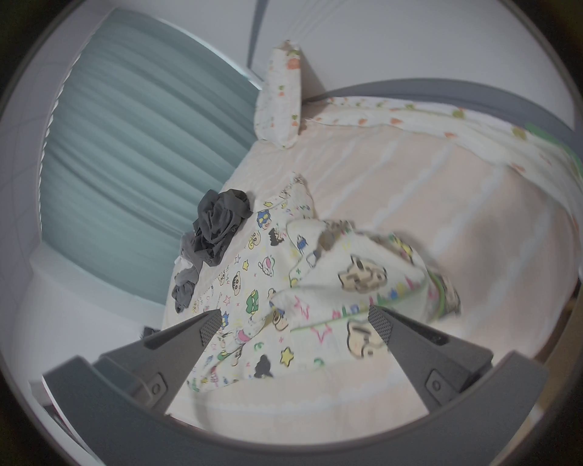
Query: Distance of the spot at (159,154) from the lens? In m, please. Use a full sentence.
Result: The camera sees the spot at (159,154) at a depth of 1.088 metres.
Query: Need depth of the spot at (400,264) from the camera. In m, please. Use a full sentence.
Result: The camera is separated from the spot at (400,264) by 0.104 metres.
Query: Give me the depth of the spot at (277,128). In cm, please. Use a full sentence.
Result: The estimated depth of the spot at (277,128) from the camera is 53.6 centimetres.
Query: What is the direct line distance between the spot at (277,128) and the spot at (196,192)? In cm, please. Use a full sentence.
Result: The Euclidean distance from the spot at (277,128) to the spot at (196,192) measures 125.6 centimetres.
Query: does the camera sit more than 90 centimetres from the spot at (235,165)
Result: Yes
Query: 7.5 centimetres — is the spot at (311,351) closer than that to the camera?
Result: No
